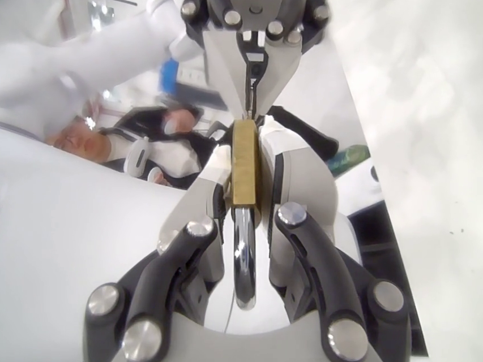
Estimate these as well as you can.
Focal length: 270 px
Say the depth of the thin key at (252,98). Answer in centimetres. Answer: It's about 14.2 centimetres away.
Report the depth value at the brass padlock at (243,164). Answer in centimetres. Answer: It's 10.4 centimetres away.
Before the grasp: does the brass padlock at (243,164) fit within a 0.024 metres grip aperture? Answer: yes
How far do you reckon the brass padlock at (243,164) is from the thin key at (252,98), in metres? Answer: It's about 0.050 metres.
